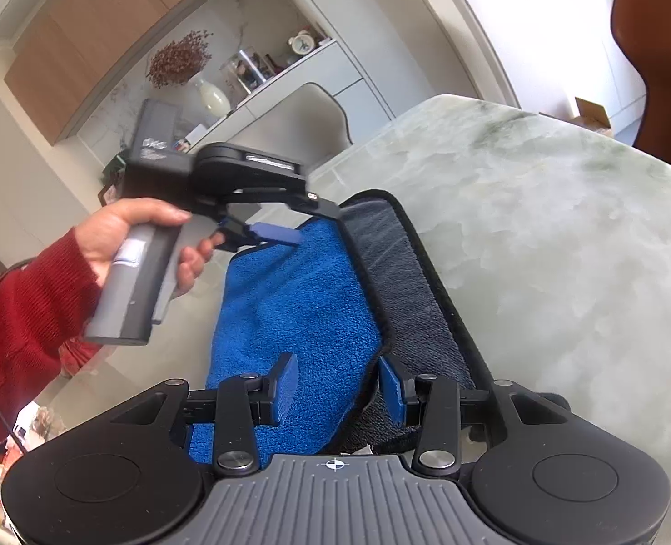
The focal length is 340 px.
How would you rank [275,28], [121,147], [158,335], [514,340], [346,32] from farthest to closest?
[121,147] > [275,28] > [346,32] > [158,335] > [514,340]

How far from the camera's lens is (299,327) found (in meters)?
0.24

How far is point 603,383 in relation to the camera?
108 millimetres

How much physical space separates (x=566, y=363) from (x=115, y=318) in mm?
247

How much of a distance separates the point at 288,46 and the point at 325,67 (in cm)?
38.1

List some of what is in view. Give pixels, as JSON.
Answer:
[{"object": "red sleeve", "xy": [22, 310]}]

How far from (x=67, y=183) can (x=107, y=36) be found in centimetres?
68.8

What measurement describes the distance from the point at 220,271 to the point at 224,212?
26.5 cm

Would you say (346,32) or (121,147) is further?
(121,147)

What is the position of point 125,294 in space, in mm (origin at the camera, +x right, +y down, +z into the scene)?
(-131, 13, 182)

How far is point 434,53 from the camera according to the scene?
1089mm

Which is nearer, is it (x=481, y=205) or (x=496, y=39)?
(x=481, y=205)

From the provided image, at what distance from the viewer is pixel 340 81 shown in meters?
1.12

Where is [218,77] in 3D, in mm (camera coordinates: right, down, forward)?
(-520, -871, 1270)

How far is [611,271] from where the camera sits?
138mm

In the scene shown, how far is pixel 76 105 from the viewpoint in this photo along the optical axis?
1054 millimetres

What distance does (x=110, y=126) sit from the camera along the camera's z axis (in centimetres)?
135.2

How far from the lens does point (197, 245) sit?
0.23m
